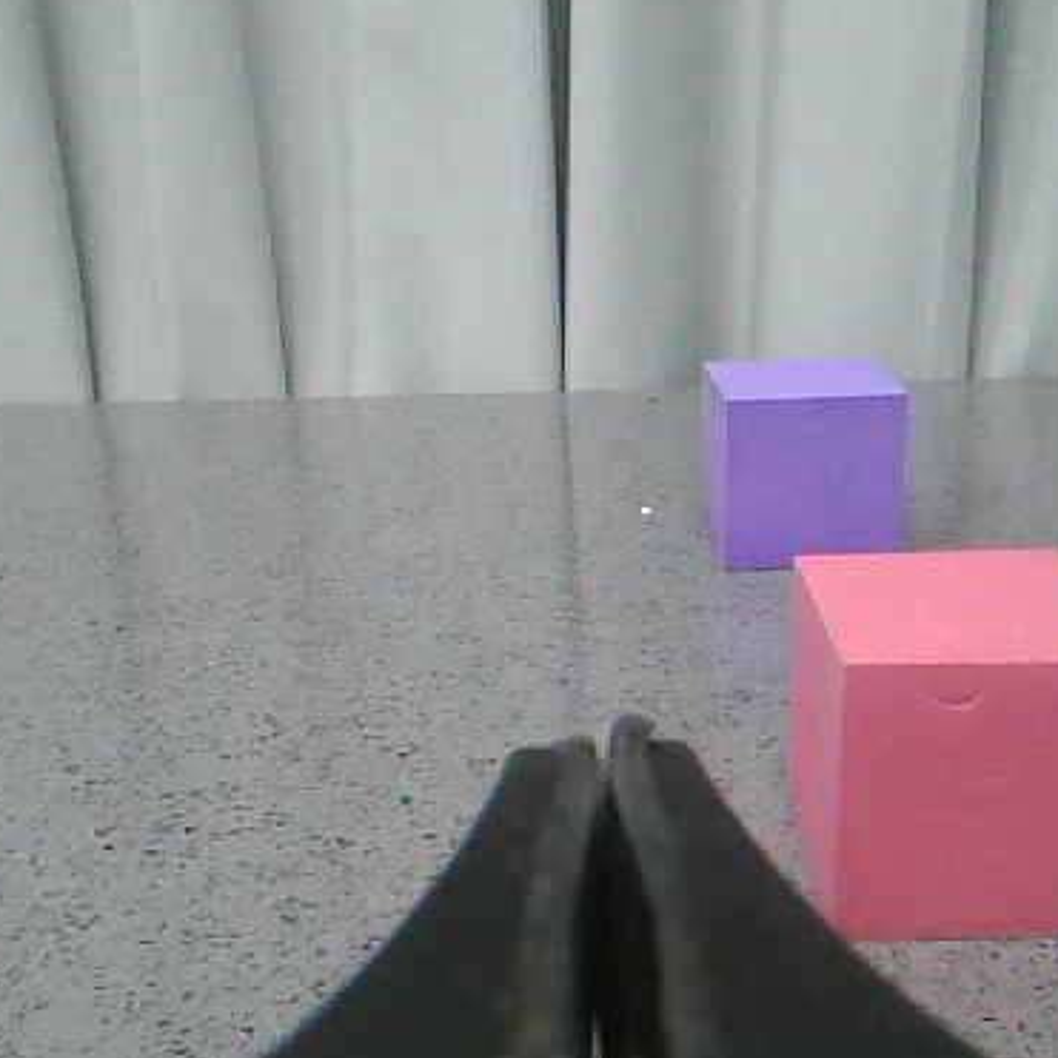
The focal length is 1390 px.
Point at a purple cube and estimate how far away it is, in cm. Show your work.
Location: (802, 434)
Edges: (708, 464), (902, 464)
Apparent span = 902 − 708 = 194 px
Real span ≈ 6.4 cm
Depth = focal length × real span / apparent span = 1390 × 6.4 / 194 = 45.9 cm
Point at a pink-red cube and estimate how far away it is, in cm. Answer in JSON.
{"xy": [973, 691], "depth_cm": 25.6}
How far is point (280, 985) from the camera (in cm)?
26.7
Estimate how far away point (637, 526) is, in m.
0.512
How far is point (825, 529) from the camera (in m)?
0.466
